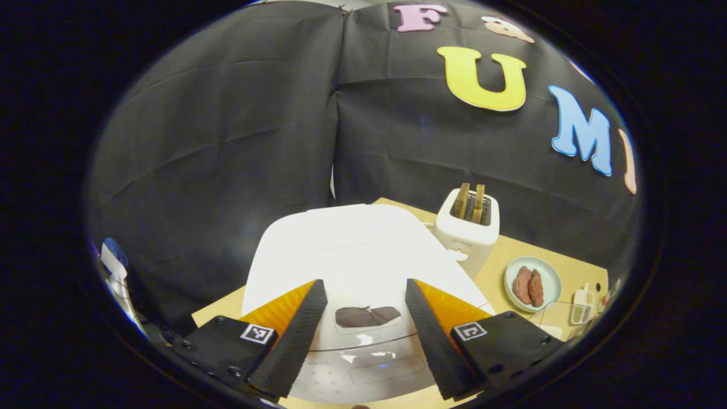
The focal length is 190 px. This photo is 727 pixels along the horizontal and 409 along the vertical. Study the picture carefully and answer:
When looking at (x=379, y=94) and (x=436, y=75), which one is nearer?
(x=436, y=75)

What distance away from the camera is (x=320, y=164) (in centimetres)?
87.3

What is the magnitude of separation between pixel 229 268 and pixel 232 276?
0.205 ft

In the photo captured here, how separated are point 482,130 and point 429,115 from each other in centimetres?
21.7

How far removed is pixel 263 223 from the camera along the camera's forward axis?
0.764 metres

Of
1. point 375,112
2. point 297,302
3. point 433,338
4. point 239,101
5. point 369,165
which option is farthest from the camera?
point 369,165

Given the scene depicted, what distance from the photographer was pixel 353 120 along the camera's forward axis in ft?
2.685

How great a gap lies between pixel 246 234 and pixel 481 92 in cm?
117.8

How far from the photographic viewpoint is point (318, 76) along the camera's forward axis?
0.657m

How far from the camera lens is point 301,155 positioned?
0.783 m

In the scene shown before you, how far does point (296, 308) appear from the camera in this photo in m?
0.099

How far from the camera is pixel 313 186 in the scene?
35.10 inches

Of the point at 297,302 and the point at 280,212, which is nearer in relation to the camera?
the point at 297,302

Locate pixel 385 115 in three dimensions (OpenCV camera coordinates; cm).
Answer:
(9.5, -44.0, 71.8)

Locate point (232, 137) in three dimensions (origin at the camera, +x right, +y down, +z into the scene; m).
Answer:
(-0.503, -0.294, 0.532)

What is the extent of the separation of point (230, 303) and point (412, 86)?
1.010 metres

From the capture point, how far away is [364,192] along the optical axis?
3.178 feet

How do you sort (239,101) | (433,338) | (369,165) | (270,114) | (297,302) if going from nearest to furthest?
(433,338), (297,302), (239,101), (270,114), (369,165)

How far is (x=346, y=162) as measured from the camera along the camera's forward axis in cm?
95.5

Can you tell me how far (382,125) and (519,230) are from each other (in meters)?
0.786

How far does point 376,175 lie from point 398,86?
19.21 inches

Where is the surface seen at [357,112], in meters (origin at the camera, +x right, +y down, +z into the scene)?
(-0.030, -0.502, 0.784)

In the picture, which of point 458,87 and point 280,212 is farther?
point 280,212
